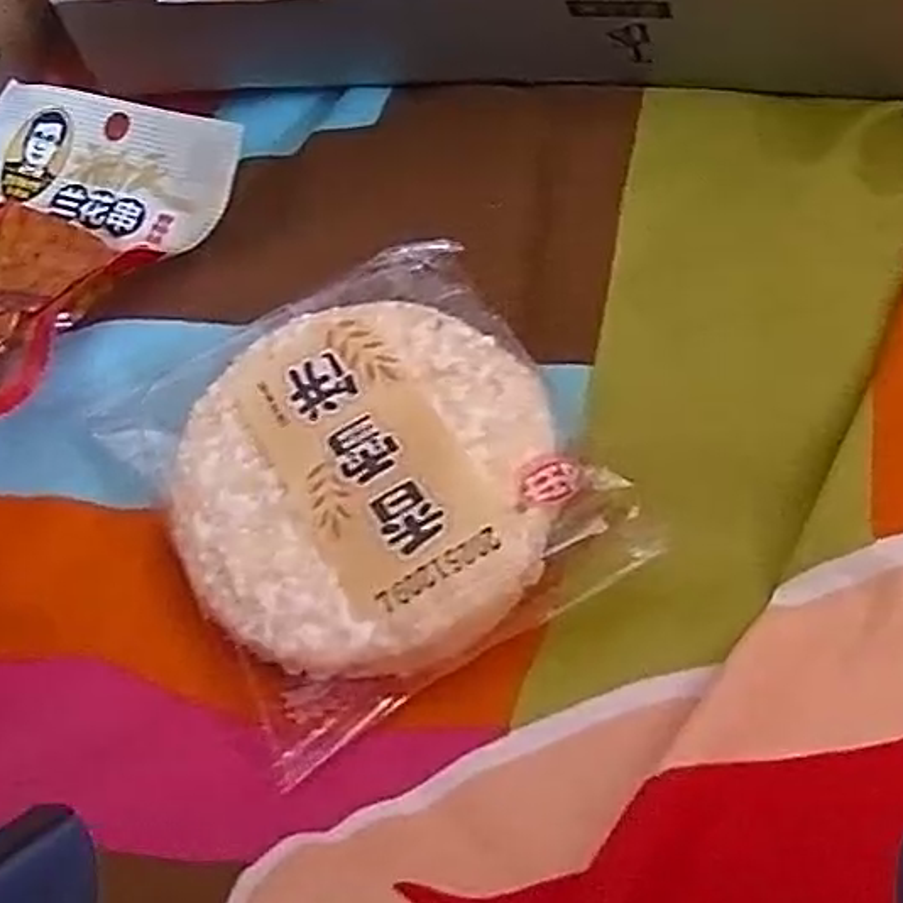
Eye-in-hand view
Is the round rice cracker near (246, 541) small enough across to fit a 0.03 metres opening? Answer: No.
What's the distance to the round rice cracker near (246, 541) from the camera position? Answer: 0.223 metres.
